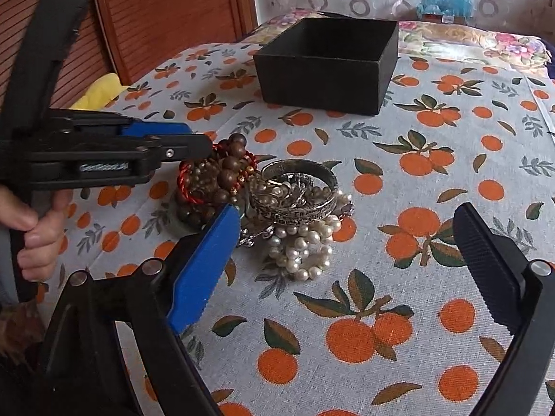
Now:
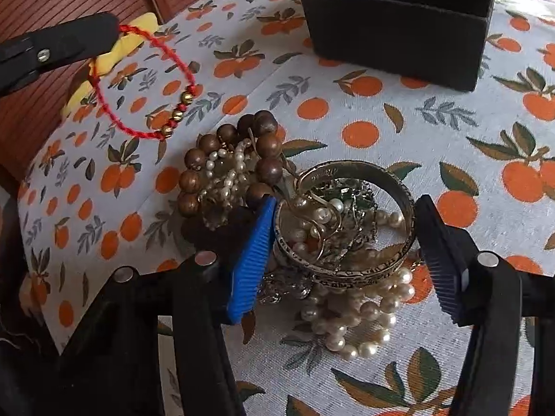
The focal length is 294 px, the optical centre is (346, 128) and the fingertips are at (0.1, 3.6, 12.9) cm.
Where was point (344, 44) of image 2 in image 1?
[284, 93]
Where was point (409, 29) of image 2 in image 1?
[327, 76]
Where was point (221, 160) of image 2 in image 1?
[205, 168]
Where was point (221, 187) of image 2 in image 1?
[207, 184]
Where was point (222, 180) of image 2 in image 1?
[206, 181]
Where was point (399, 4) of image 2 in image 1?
[320, 58]
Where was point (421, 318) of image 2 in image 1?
[351, 249]
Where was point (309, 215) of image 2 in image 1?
[269, 192]
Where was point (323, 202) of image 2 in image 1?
[278, 184]
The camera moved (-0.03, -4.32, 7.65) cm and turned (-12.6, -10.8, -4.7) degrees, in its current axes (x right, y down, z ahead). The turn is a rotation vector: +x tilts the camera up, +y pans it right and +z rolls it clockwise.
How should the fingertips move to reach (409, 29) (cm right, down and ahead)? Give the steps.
Match in image 1: (327, 76)
Lens distortion: too large to triangulate
Estimated depth ≈ 17.1 cm
Right of the camera ≈ 3.9 cm
Down from the camera ≈ -6.1 cm
Offset = (right, down, depth) - fingertips = (3.9, -6.1, 17.1) - (0.1, 3.6, 12.9) = (3.8, -9.7, 4.2) cm
Would closing now pinch that exact spot? no
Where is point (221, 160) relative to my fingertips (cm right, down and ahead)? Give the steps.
Match in image 1: (205, 168)
Lens distortion: large, but it has little effect on this depth
Corrected for the turn = (205, 168) rotated by (12.6, 10.8, 4.7) degrees = (268, 94)
Parallax in y = 94 - 160 = -66 px
Pixels from centre = 94 - 128 = -34 px
Depth = (focal length × move down - pixels from centre × move ahead) / parallax = (294 × (-4.32) - (-34) × 7.65) / (-66) = (-1270.08 - (-260.1)) / (-66) = -1009.98 / (-66) = 15.3 cm
Right of the camera ≈ -7.0 cm
Down from the camera ≈ 1.8 cm
Offset = (right, down, depth) - fingertips = (-7.0, 1.8, 15.3) - (0.1, 3.6, 12.9) = (-7.1, -1.8, 2.4) cm
Would closing now pinch that exact spot? no
